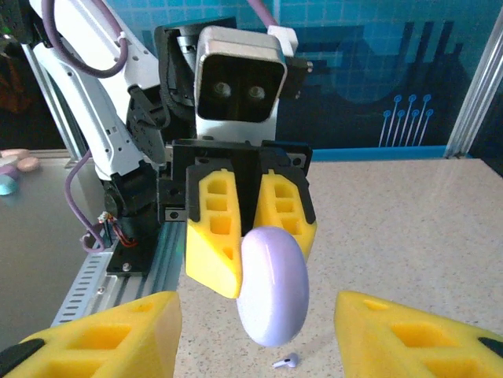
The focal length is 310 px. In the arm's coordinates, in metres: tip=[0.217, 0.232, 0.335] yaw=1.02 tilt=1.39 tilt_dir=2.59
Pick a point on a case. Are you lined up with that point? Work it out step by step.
Case: at (274, 288)
Going straight down, the gripper lands: below the image
Gap right in the image ≈ 0.007 m
Gap up in the image ≈ 0.014 m
Image right, in the arm's axes = (cos(yaw), sin(yaw)) = (cos(1.02), sin(1.02)) = (0.523, 0.852)
Image up, in the arm's axes = (-sin(yaw), cos(yaw)) = (-0.852, 0.523)
Move = gap right × image right + gap up × image up = 0.007 × (0.523, 0.852) + 0.014 × (-0.852, 0.523) = (-0.008, 0.013) m
Target = tip + move = (0.217, 0.232) + (-0.008, 0.013) = (0.209, 0.245) m
Distance to move = √((-0.008)² + 0.013²) = 0.015 m
Lined up (within 0.02 m)? 0.015 < 0.02, so yes
